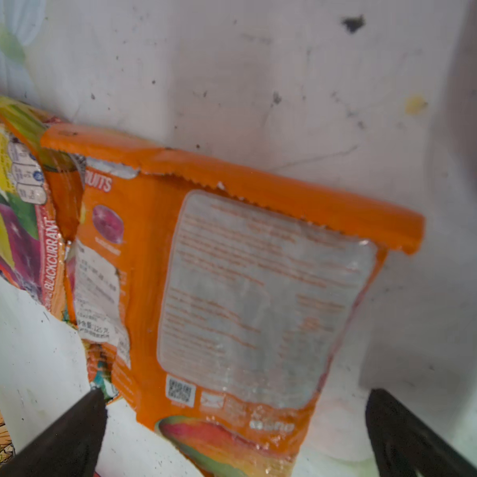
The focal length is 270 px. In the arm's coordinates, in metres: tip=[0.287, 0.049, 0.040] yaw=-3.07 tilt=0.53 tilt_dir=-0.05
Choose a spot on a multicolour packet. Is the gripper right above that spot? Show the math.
Multicolour packet: pixel (9, 186)
Spot straight below the gripper: (233, 406)
Offset right in the picture: about -0.116 m
Offset up in the picture: about 0.061 m
Picture right, in the arm's axes = (cos(yaw), sin(yaw)) = (cos(-3.07), sin(-3.07)) = (-0.997, -0.072)
Picture up, in the arm's axes = (-sin(yaw), cos(yaw)) = (0.072, -0.997)
Move = offset right * picture right + offset up * picture up = -0.116 * (-0.997, -0.072) + 0.061 * (0.072, -0.997) = (0.120, -0.052) m
New position = tip + move = (0.287, 0.049) + (0.120, -0.052) = (0.407, -0.003) m
Length of the move = sqrt(0.120^2 + (-0.052)^2) = 0.131 m
Lined up (within 0.02 m)? 0.131 >= 0.02, so no
